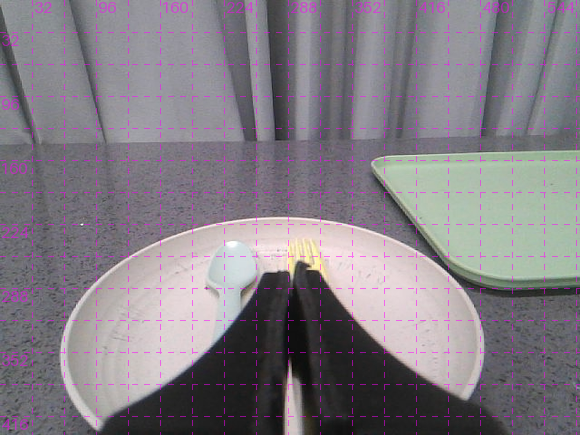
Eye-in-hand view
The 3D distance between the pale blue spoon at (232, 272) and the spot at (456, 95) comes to 49.2 cm.
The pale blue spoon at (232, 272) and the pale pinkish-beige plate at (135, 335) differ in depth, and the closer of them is the pale pinkish-beige plate.
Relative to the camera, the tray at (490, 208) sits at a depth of 39.6 cm.
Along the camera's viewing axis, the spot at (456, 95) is 64.3 cm out.
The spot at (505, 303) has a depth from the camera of 27.1 cm.
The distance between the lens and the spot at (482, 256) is 32.1 cm.
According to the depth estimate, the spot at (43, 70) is 57.7 cm from the camera.
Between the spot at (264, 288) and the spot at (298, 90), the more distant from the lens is the spot at (298, 90).
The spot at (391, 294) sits 27.0 cm from the camera.
